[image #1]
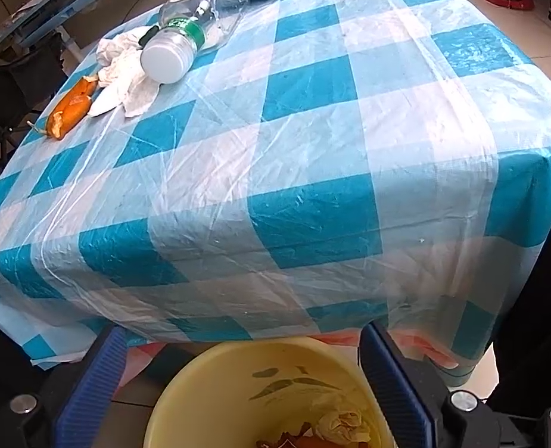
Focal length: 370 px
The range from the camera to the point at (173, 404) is 30.5 cm.
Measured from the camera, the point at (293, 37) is 26.6 cm away.
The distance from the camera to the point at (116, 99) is 31.2 cm.
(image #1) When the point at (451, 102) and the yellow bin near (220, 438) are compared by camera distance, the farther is the yellow bin near (220, 438).
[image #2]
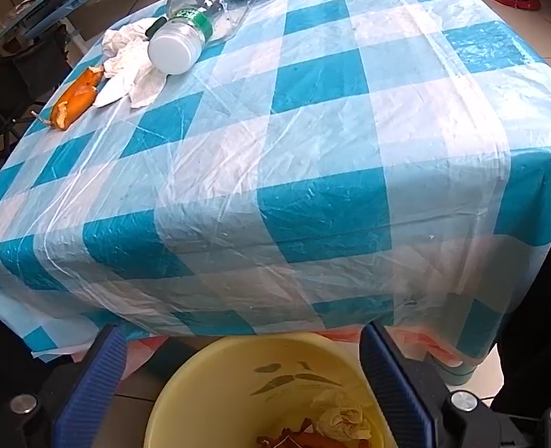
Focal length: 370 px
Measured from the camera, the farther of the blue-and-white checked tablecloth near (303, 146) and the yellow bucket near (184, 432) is the yellow bucket.
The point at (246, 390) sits 38.6 cm from the camera.
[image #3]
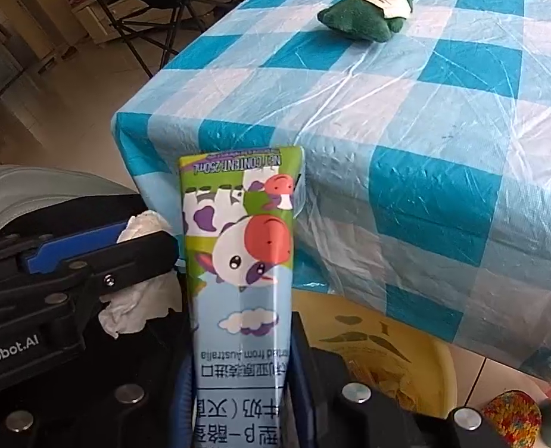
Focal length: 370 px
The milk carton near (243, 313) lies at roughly 9.6 cm from the camera.
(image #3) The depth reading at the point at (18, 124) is 245.1 cm.
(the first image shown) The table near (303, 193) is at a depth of 15.8 cm.
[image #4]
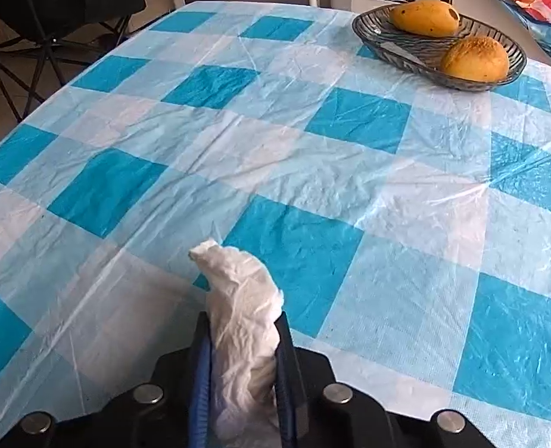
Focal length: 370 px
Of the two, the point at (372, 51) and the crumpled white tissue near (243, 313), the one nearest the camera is the crumpled white tissue near (243, 313).
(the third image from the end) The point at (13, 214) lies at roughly 25.2 cm from the camera.
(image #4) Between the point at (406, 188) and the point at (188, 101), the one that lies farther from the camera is the point at (188, 101).
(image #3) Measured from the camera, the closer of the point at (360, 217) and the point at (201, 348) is the point at (201, 348).
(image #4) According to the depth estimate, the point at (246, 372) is 9.2 cm from the camera.
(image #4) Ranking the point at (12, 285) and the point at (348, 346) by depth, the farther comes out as the point at (12, 285).
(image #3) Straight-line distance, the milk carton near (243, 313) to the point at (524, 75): 17.8 cm.
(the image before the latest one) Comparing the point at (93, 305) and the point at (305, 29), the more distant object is the point at (305, 29).
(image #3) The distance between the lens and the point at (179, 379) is 8.1 cm.
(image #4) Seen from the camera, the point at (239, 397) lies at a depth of 8.9 cm.
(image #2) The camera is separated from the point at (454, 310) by 22.1 cm.
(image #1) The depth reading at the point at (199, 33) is 27.5 cm.
